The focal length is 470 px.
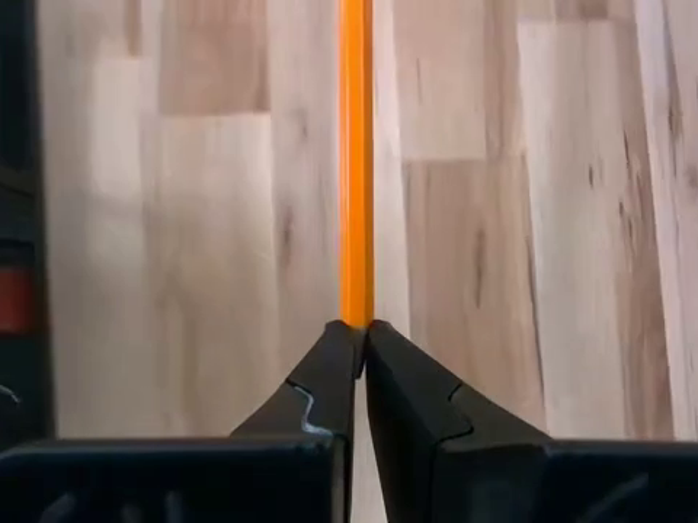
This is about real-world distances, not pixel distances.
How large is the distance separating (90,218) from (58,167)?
2.0 cm

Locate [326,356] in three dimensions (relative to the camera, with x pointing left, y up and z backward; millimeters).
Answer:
(4, -17, -85)

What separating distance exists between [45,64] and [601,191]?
19.4 centimetres

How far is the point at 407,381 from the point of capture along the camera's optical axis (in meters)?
0.076

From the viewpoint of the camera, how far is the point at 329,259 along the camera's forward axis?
0.157 meters

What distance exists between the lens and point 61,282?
0.148m

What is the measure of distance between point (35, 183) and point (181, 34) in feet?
0.227

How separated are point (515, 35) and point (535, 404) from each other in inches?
5.02

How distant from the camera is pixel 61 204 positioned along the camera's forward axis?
150 mm

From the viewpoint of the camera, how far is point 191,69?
0.514ft

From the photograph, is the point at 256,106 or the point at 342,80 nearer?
the point at 342,80

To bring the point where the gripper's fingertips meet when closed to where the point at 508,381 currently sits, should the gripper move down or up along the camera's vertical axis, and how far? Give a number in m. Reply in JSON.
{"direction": "down", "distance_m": 0.020}

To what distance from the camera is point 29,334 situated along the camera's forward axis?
0.139 m

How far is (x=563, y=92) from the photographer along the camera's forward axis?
16.7cm

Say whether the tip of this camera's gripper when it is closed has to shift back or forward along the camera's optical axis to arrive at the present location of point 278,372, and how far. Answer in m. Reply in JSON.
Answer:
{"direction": "forward", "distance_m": 0.043}

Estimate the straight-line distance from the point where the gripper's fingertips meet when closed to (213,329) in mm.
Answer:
65

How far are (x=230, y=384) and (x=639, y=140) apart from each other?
0.536ft

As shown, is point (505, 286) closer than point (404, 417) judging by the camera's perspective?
No

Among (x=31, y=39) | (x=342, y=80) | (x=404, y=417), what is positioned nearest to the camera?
(x=404, y=417)

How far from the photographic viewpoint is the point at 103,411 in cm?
14.7

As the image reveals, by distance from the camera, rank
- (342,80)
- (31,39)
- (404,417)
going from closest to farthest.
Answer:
1. (404,417)
2. (342,80)
3. (31,39)

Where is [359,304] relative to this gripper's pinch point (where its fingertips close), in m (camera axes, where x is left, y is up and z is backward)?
(0.002, 0.011, 0.009)

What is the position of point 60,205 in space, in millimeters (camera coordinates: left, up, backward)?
(95, 18, -150)

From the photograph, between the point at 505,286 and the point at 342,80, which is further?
the point at 505,286

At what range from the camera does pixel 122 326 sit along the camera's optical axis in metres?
0.149

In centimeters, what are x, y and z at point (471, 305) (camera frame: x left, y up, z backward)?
(-4.1, -1.5, -16.0)

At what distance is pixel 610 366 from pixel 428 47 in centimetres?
12.6
